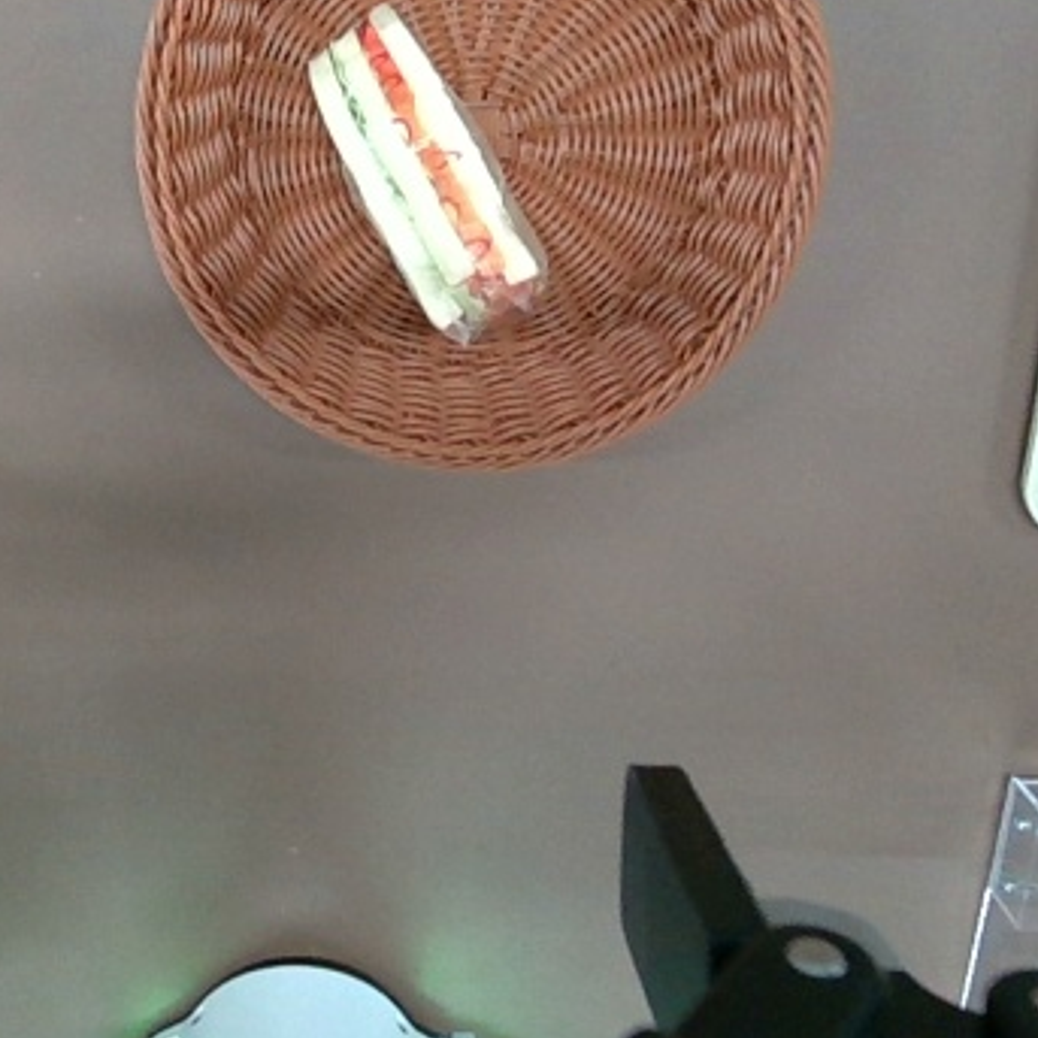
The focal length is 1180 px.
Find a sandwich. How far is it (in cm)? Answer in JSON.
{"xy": [431, 167], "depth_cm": 46.3}
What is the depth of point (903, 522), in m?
0.604
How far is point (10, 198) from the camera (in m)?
0.563
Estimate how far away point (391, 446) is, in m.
0.539
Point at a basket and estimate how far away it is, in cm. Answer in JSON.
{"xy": [667, 316], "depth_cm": 54.5}
